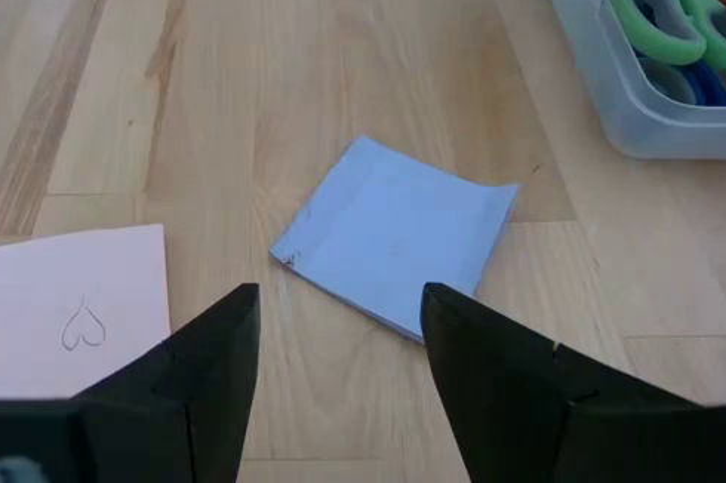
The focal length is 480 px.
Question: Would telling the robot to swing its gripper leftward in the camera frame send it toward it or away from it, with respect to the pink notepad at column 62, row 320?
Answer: toward it

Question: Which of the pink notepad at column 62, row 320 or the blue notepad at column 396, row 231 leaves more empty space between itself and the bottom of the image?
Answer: the blue notepad

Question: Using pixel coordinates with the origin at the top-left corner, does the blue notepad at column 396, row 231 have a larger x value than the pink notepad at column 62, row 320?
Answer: yes

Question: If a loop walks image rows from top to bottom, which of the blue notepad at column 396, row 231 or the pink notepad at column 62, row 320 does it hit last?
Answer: the pink notepad

